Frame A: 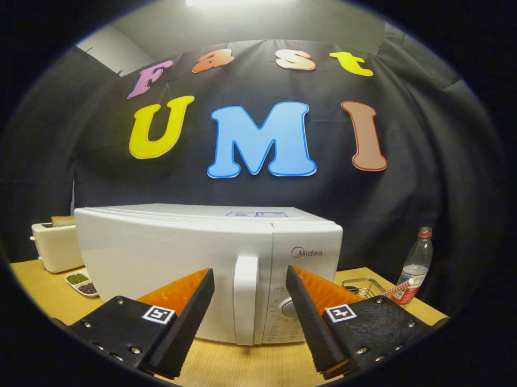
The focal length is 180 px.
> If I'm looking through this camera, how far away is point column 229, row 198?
About 519 mm
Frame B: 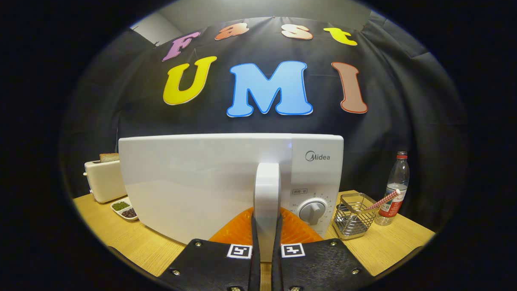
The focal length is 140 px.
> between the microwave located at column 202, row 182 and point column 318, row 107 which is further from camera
Point column 318, row 107
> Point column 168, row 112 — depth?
About 563 mm
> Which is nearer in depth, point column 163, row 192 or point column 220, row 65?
Point column 163, row 192
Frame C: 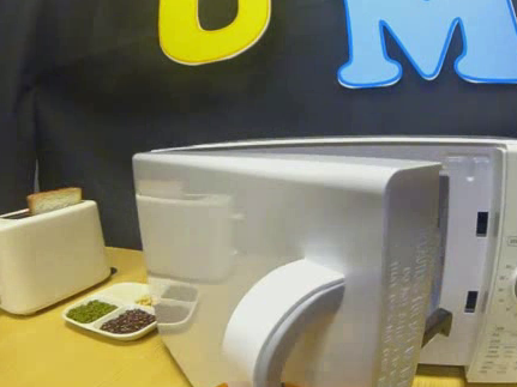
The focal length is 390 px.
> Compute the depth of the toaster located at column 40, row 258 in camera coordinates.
About 529 mm
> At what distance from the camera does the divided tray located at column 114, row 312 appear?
About 500 mm
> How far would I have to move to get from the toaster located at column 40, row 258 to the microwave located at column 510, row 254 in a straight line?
About 600 mm
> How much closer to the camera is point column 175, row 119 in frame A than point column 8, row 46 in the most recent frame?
303 mm
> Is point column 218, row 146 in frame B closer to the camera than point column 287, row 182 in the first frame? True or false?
True
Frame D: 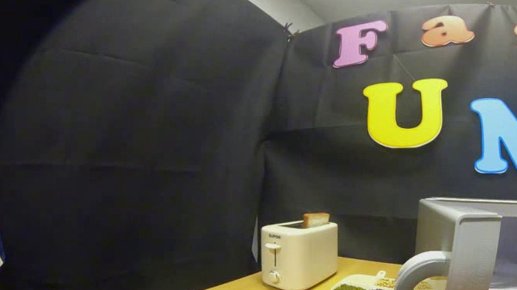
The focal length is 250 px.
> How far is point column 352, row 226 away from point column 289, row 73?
About 870 mm
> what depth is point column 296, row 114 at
About 1078 mm
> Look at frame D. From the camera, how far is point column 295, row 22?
About 1413 mm
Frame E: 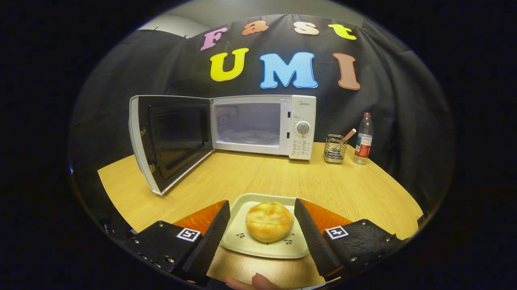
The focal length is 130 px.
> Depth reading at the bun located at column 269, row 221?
About 153 mm
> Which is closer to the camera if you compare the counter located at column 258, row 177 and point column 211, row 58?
The counter located at column 258, row 177
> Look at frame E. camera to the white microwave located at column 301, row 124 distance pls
About 402 mm
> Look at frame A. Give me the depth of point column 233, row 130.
About 532 mm
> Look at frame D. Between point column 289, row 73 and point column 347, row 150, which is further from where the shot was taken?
Point column 289, row 73
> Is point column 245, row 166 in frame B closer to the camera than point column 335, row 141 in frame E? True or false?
True
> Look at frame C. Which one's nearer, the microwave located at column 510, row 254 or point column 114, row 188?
The microwave located at column 510, row 254
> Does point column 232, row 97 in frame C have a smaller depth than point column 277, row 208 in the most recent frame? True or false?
False
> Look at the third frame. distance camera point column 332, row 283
About 116 mm
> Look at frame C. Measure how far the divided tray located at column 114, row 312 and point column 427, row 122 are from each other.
About 574 mm
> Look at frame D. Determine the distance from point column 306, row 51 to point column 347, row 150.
About 673 mm
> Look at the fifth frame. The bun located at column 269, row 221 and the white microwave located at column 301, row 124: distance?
About 342 mm
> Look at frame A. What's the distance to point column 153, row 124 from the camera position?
About 574 mm
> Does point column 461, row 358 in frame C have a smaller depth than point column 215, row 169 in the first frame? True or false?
True
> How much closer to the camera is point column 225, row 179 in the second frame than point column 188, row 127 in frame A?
404 mm
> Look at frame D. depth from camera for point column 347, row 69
About 1003 mm
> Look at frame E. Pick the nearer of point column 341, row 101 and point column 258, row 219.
Point column 258, row 219
